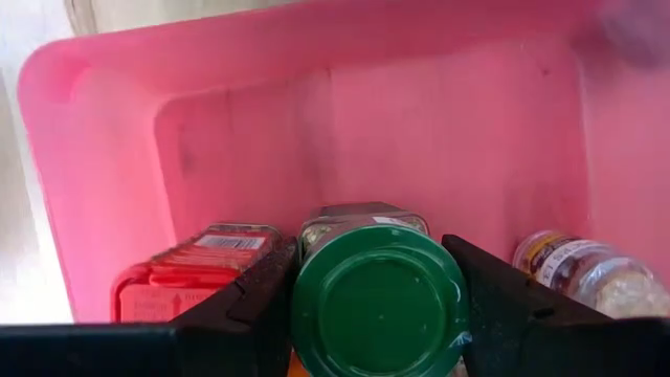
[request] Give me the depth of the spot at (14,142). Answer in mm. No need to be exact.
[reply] 185
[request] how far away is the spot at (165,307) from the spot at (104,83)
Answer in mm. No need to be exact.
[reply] 98
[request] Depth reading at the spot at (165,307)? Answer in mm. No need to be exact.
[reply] 109
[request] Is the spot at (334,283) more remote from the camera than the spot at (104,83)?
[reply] no
